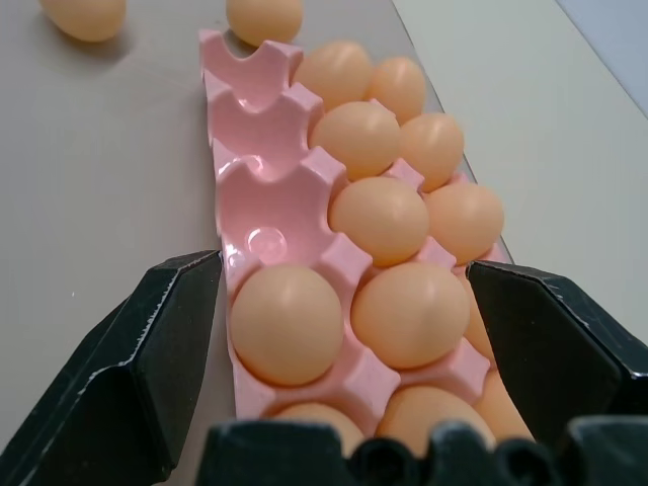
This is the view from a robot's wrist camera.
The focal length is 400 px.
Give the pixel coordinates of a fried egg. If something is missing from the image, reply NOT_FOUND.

NOT_FOUND

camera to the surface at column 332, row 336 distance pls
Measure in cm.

12.9 cm

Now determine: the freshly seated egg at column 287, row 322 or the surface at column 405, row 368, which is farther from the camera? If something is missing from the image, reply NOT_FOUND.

The surface at column 405, row 368

